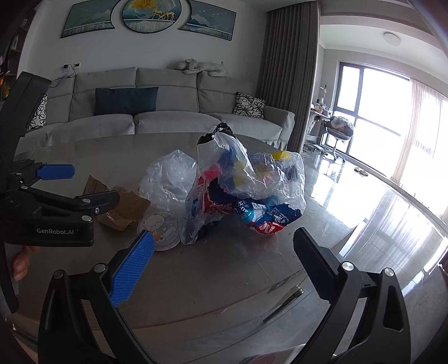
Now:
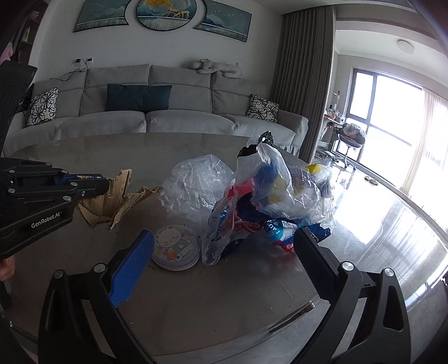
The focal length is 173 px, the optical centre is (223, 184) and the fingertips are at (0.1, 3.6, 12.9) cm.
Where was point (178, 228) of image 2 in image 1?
[161, 214]
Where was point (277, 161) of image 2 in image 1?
[235, 147]
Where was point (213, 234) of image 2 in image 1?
[188, 215]
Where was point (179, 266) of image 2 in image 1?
[162, 246]
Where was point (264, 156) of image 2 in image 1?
[222, 143]
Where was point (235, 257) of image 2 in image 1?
[214, 238]
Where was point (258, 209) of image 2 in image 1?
[225, 191]
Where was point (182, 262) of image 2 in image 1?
[165, 242]
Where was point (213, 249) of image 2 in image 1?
[189, 229]
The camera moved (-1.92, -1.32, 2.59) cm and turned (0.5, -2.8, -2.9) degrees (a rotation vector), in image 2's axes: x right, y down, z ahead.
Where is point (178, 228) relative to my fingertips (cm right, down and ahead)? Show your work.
Match in image 1: (161, 214)
Lens distortion: small
Without the rotation = (161, 214) rotated by (-0.5, 2.8, 2.9) degrees = (169, 212)
Disparity in y = 212 - 228 = -16 px
Pixels from centre = 212 - 184 = 28 px
Depth = (focal length * move down - pixels from centre * move ahead) / disparity = (173 * (-1.32) - 28 * 2.59) / (-16) = (-228.36 - 72.52) / (-16) = -300.88 / (-16) = 18.8 cm
Right of the camera ≈ -5.2 cm
Down from the camera ≈ 5.0 cm
From the fingertips = (right, down, depth) - fingertips = (-5.2, 5.0, 18.8) - (0.1, 3.6, 12.9) = (-5.3, 1.4, 5.9) cm
Between the fingers? no
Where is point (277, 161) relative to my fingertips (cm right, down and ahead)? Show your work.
Match in image 1: (235, 147)
Lens distortion: small
Without the rotation = (235, 147) rotated by (-0.5, 2.8, 2.9) degrees = (245, 149)
Disparity in x = 245 - 277 = -32 px
Pixels from centre = 245 - 223 = 22 px
Depth = (focal length * move right - pixels from centre * move ahead) / disparity = (173 * (-1.92) - 22 * 2.59) / (-32) = (-332.16 - 56.98) / (-32) = -389.14 / (-32) = 12.2 cm
Right of the camera ≈ 4.0 cm
Down from the camera ≈ -1.6 cm
From the fingertips = (right, down, depth) - fingertips = (4.0, -1.6, 12.2) - (0.1, 3.6, 12.9) = (3.9, -5.2, -0.7) cm
Between the fingers? no
